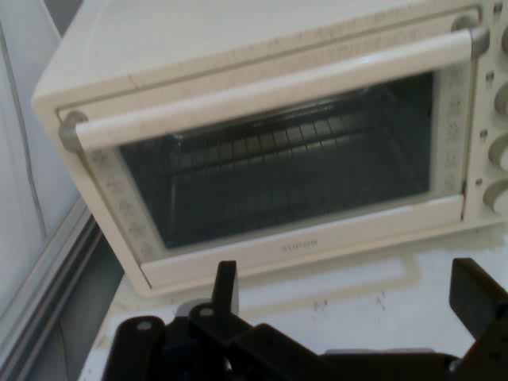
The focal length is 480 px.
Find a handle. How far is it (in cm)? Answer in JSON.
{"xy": [463, 45], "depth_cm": 39.9}
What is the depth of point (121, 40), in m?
0.520
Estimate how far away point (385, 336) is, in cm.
50.0
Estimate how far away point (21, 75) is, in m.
0.821
